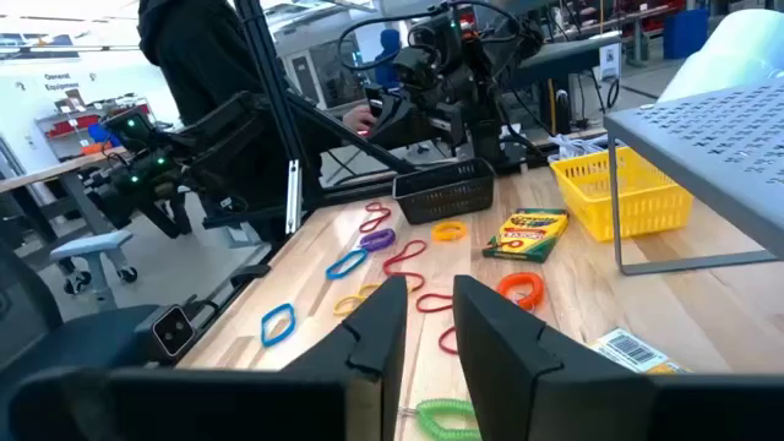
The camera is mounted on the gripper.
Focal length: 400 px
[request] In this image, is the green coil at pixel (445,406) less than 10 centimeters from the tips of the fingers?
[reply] no
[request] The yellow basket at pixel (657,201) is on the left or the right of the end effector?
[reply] right
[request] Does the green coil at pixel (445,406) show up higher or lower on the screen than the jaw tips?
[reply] lower
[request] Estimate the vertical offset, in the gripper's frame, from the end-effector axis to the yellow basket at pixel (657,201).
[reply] down by 60 millimeters
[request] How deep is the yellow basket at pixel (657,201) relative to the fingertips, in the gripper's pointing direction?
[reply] about 272 millimeters
